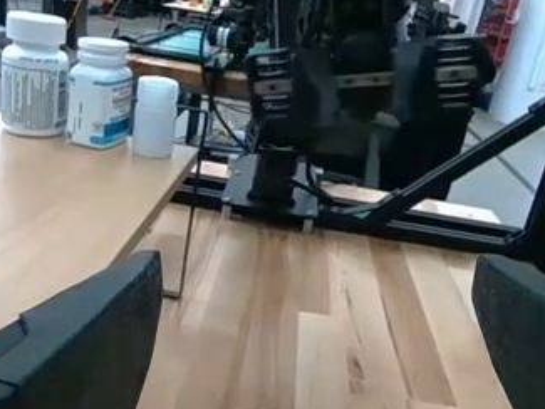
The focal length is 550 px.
Q: What's your best estimate of how long the bottle located at (99, 77) is?
A. 0.17m
B. 0.04m
C. 0.09m
A: C. 0.09m
Q: Tell me the width of the bottle located at (99, 77) in the real world.
A. 0.05m
B. 0.07m
A: A. 0.05m
